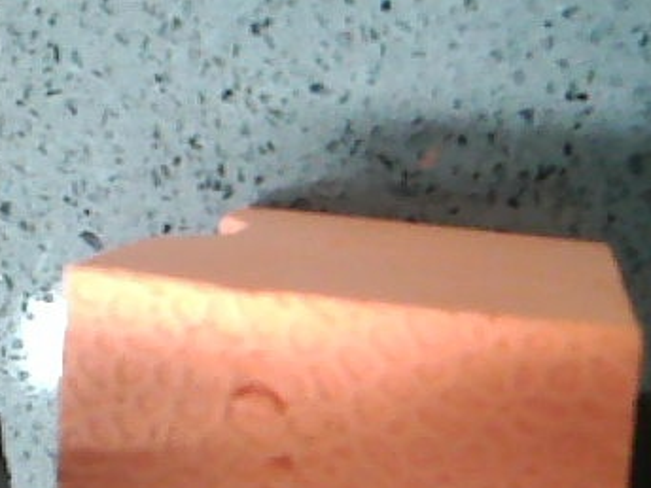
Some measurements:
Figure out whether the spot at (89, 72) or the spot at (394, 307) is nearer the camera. the spot at (394, 307)
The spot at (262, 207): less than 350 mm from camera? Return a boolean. true
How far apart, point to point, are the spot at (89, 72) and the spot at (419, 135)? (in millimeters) approx. 59 mm
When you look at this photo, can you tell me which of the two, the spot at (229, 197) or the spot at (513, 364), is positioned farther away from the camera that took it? the spot at (229, 197)
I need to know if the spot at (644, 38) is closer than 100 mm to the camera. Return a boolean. false
